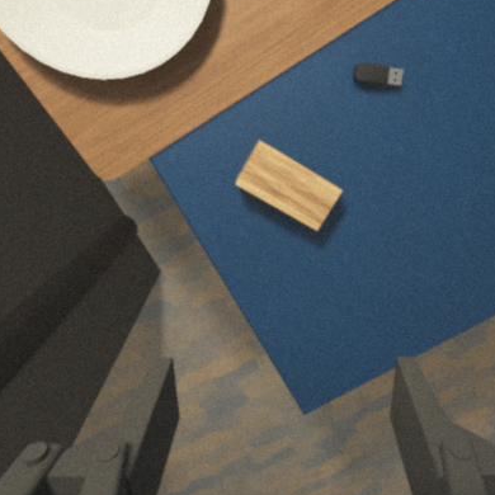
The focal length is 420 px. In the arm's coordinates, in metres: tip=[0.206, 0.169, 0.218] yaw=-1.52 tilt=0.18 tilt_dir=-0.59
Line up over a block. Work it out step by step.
Block: pixel (288, 185)
Where the gripper would land: (256, 213)
Error right in the picture ≈ 0.023 m
Error up in the picture ≈ 0.028 m
Picture right, in the arm's axes = (cos(yaw), sin(yaw)) = (cos(-1.52), sin(-1.52)) = (0.051, -0.999)
Picture up, in the arm's axes = (-sin(yaw), cos(yaw)) = (0.999, 0.051)
Move = error right · picture right + error up · picture up = 0.023 · (0.051, -0.999) + 0.028 · (0.999, 0.051) = (0.029, -0.022) m
Goal = tip + move = (0.206, 0.169) + (0.029, -0.022) = (0.235, 0.147) m
Distance to move = √(0.029² + (-0.022)²) = 0.036 m
Lined up already (within 0.02 m)? 0.036 ≥ 0.02, so no
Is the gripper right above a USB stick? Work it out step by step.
USB stick: pixel (377, 75)
Where the gripper would land: (256, 213)
Error right in the picture ≈ 0.093 m
Error up in the picture ≈ 0.109 m
Picture right, in the arm's axes = (cos(yaw), sin(yaw)) = (cos(-1.52), sin(-1.52)) = (0.051, -0.999)
Picture up, in the arm's axes = (-sin(yaw), cos(yaw)) = (0.999, 0.051)
Move = error right · picture right + error up · picture up = 0.093 · (0.051, -0.999) + 0.109 · (0.999, 0.051) = (0.114, -0.087) m
Goal = tip + move = (0.206, 0.169) + (0.114, -0.087) = (0.320, 0.082) m
Distance to move = √(0.114² + (-0.087)²) = 0.143 m
Lined up (within 0.02 m)? 0.143 ≥ 0.02, so no
